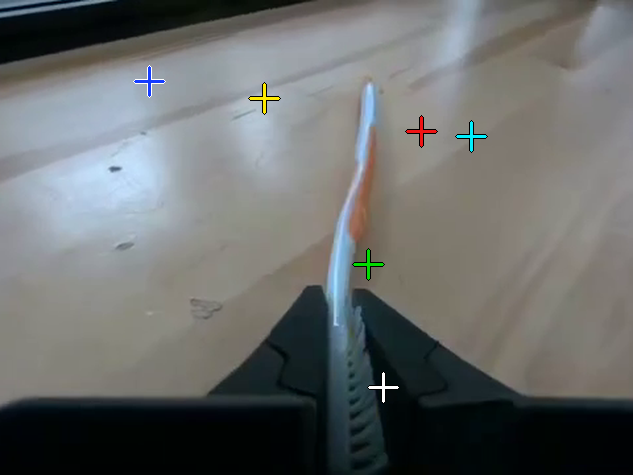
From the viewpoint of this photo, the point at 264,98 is 278 millimeters away.
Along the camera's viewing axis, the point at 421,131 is 263 millimeters out.
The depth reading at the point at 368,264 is 176 millimeters.
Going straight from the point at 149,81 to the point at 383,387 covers 276 millimeters.
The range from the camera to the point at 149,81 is 280 millimeters.
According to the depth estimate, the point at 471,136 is 264 millimeters from the camera.
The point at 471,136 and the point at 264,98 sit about 132 millimeters from each other.
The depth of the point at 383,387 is 70 millimeters.
